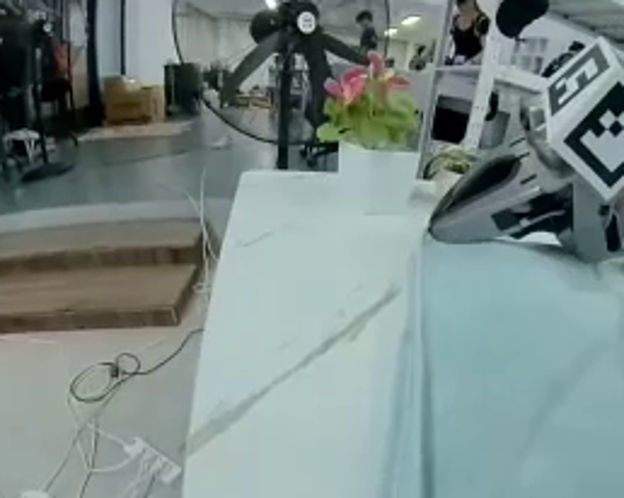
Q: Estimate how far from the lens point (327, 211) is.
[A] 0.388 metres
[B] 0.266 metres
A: [A] 0.388 metres
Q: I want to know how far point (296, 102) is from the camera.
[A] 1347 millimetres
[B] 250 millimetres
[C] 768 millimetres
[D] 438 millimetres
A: [A] 1347 millimetres
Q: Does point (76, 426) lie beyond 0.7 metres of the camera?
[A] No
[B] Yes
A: [B] Yes
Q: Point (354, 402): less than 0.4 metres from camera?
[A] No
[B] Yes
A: [B] Yes
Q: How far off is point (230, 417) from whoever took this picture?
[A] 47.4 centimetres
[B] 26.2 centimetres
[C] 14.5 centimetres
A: [C] 14.5 centimetres
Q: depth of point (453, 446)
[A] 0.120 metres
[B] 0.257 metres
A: [A] 0.120 metres
